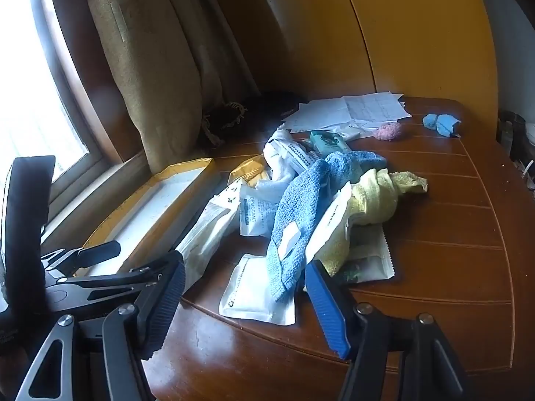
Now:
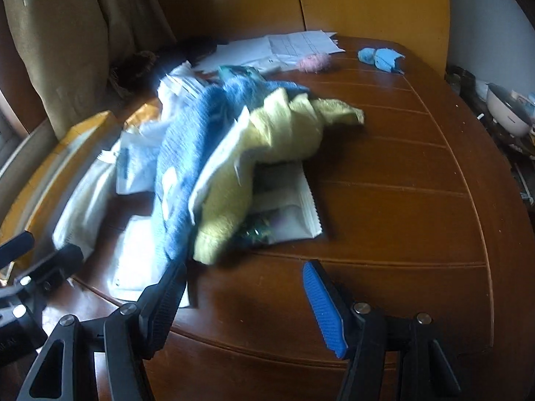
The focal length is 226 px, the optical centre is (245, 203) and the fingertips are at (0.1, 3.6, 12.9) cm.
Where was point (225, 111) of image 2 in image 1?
[328, 180]
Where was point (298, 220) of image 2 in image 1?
[379, 267]
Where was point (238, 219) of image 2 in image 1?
[340, 263]
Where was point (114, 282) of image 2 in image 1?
[227, 303]
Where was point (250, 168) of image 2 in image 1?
[350, 227]
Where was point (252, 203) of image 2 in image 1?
[349, 253]
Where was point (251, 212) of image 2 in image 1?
[348, 259]
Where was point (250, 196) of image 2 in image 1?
[348, 248]
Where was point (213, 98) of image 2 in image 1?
[322, 170]
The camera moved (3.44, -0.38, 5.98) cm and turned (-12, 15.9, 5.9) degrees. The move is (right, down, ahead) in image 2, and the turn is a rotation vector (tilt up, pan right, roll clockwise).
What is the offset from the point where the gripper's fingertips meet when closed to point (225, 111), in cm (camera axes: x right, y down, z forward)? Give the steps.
Same point in image 1: (328, 180)
Lens distortion: too large to triangulate
Depth ≈ 15.9 cm
Right of the camera ≈ -1.5 cm
Down from the camera ≈ -6.9 cm
Offset = (right, down, depth) - fingertips = (-1.5, -6.9, 15.9) - (0.1, 3.6, 12.9) = (-1.6, -10.5, 3.0) cm
Between the fingers? no
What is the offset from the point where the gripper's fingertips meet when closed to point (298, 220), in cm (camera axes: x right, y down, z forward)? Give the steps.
Same point in image 1: (379, 267)
Lens distortion: too large to triangulate
Depth ≈ 13.4 cm
Right of the camera = (x - centre x) * depth / focal length = (298 - 245) * 13.4 / 226 = 3.1 cm
Down from the camera = (y - centre y) * depth / focal length = (220 - 203) * 13.4 / 226 = 1.0 cm
Offset = (right, down, depth) - fingertips = (3.1, 1.0, 13.4) - (0.1, 3.6, 12.9) = (3.0, -2.6, 0.5) cm
Between the fingers? no
